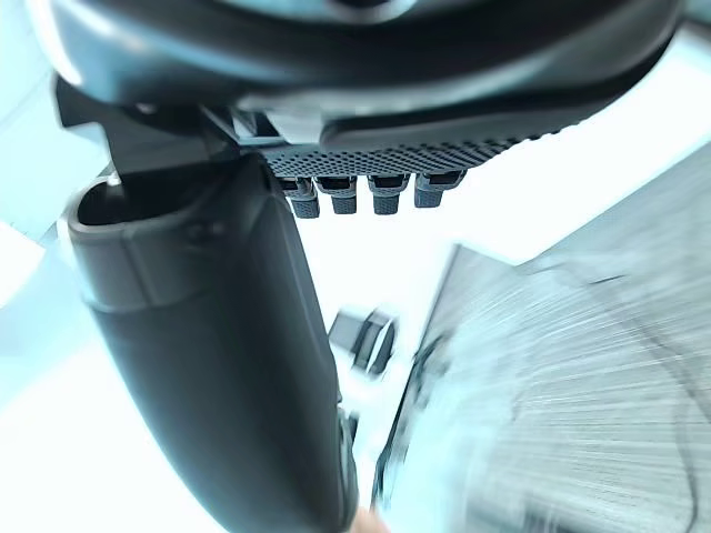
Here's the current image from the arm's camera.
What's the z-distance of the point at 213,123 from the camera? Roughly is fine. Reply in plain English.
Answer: The point at 213,123 sits about 0.05m away.
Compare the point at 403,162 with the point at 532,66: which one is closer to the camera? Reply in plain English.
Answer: The point at 532,66 sits closer.
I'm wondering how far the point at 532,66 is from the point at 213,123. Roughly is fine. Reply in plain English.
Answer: About 0.05m.
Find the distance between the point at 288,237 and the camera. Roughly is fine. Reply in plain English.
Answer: Roughly 0.06m.
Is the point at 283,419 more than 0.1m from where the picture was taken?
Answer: nope
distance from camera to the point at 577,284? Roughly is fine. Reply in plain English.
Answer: Somewhere near 0.76m.
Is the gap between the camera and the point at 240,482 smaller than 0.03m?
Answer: nope
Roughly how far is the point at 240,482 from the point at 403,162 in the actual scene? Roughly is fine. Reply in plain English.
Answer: About 0.07m, straight-line.
